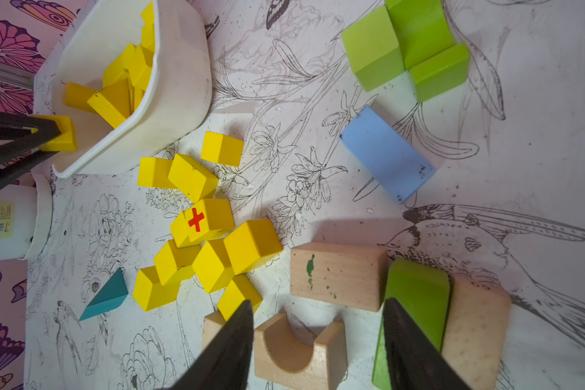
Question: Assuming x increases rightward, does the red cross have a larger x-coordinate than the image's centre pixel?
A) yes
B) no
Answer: B

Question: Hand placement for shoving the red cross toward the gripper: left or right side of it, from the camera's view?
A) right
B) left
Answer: B

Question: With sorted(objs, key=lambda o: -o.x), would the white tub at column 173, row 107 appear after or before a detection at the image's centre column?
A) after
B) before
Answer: A

